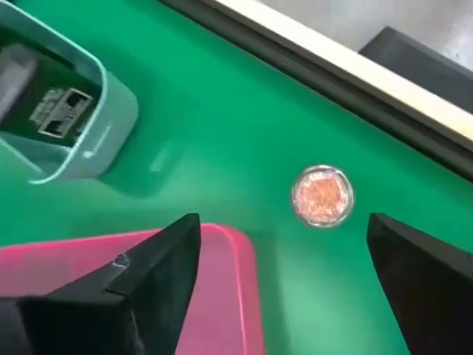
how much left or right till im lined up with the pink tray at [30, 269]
Left: 19.1 centimetres

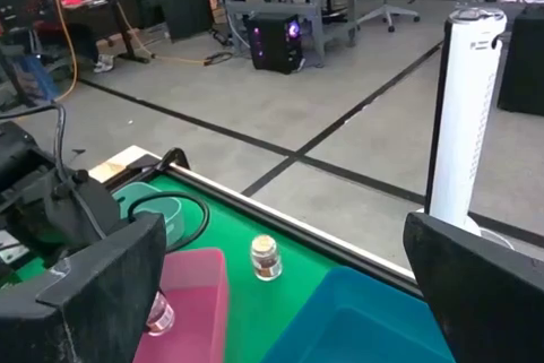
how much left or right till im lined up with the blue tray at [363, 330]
Right: 11.6 centimetres

